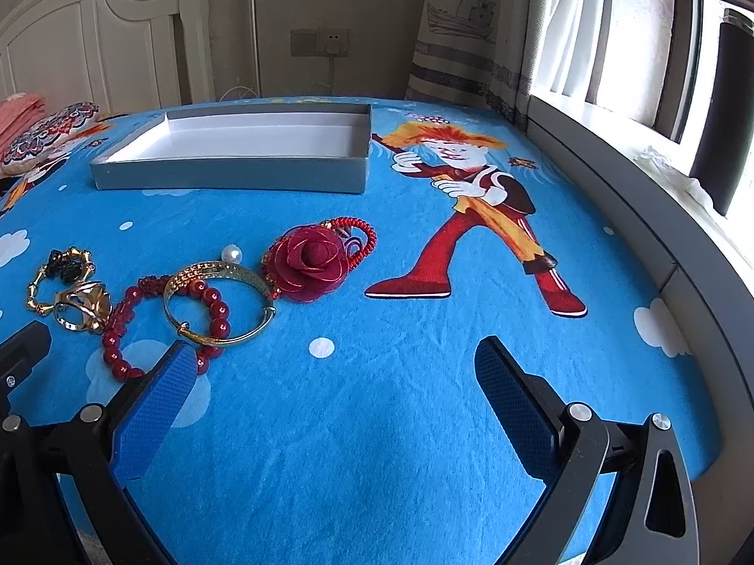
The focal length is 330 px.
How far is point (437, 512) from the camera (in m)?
0.10
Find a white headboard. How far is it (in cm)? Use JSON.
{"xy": [120, 70], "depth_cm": 86.9}
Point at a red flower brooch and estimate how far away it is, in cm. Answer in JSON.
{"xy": [309, 260], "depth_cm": 18.1}
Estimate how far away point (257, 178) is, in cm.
27.7
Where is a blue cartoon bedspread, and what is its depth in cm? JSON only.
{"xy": [341, 447], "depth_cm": 12.5}
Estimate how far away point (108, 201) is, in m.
0.28
